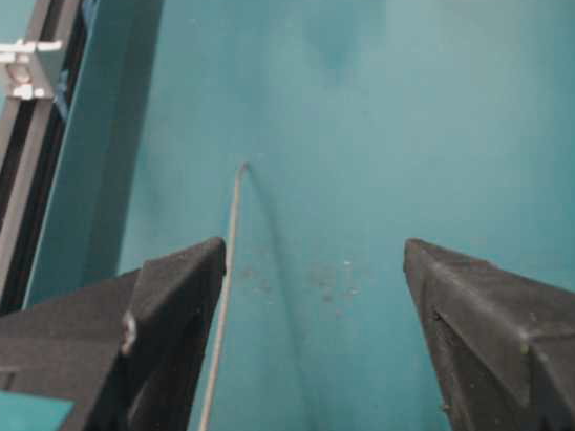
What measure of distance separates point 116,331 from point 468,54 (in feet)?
1.004

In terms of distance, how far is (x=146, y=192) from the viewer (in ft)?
0.985

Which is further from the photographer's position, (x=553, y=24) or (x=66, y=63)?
(x=553, y=24)

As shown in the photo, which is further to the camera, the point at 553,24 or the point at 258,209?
the point at 553,24

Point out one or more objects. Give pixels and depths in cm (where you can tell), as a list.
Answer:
- wire (221, 316)
- block (19, 62): 25.9 cm

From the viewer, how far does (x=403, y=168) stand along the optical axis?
313 millimetres

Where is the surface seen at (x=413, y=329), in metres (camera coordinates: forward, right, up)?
(0.272, 0.051, -0.046)

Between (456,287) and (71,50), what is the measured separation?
23.8 centimetres

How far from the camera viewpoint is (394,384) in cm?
26.0

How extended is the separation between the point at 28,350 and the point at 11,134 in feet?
0.689

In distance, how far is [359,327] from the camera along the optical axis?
27.2cm

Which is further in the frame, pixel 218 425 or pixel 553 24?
pixel 553 24

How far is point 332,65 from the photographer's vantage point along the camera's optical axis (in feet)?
1.127

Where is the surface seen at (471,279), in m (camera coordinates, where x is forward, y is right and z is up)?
(0.112, 0.030, -0.011)

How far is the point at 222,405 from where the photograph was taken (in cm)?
25.4

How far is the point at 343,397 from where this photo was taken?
257 millimetres

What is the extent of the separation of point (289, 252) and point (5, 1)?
0.666ft

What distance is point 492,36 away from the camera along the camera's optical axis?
1.179 feet
